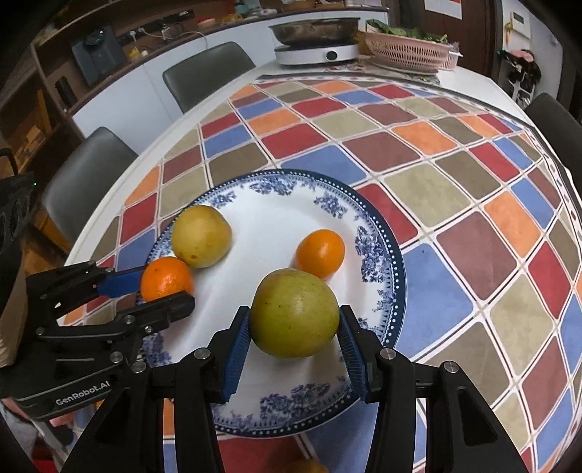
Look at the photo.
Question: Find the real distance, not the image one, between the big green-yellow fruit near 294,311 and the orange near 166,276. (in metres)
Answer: My estimate is 0.093 m.

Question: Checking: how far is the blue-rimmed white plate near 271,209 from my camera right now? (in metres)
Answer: Roughly 0.192 m.

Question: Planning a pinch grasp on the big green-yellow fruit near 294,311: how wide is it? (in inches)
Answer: The big green-yellow fruit near 294,311: about 1.7 in.

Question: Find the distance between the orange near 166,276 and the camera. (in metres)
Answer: Depth: 0.133 m.

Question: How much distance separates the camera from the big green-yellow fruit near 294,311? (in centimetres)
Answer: About 9.8 cm.

